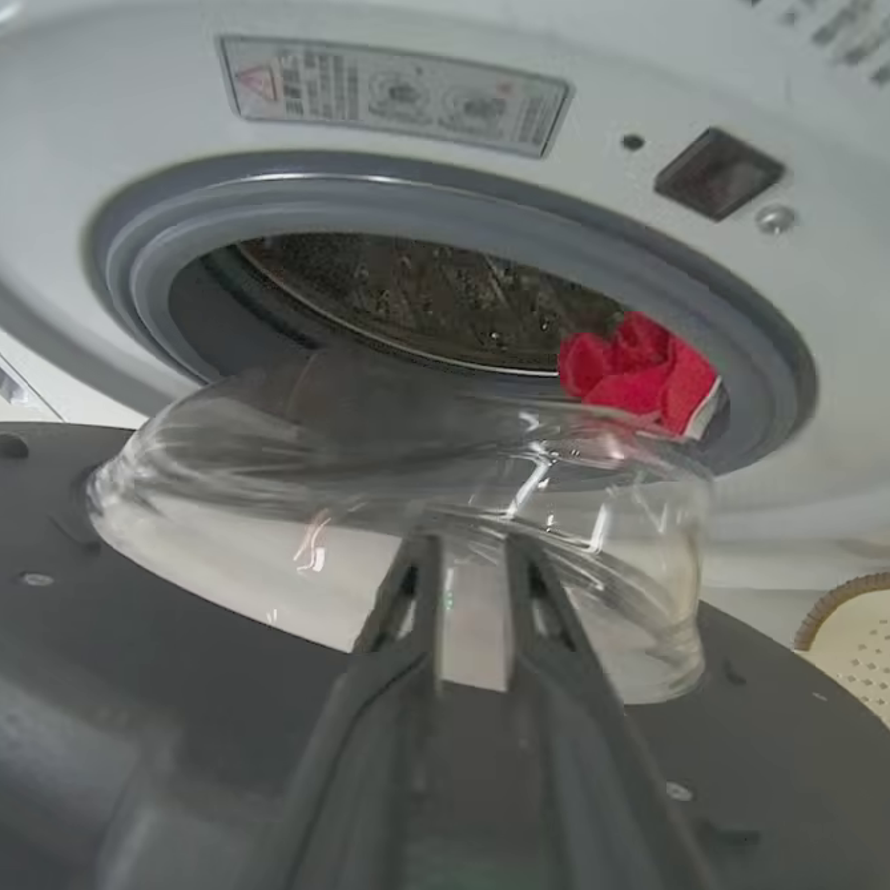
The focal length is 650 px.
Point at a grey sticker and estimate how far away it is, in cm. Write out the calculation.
Pixel: (302, 81)
Edge pixels: (225, 72), (560, 116)
Span in the image = √((560 − 225)² + (116 − 72)²) = 338 px
Physical span ≈ 8.1 cm
Distance = focal length × physical span ÷ span in the image = 650 × 8.1 ÷ 338 = 15.6 cm
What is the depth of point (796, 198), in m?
0.157
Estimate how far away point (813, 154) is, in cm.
14.2
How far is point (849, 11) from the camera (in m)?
0.093
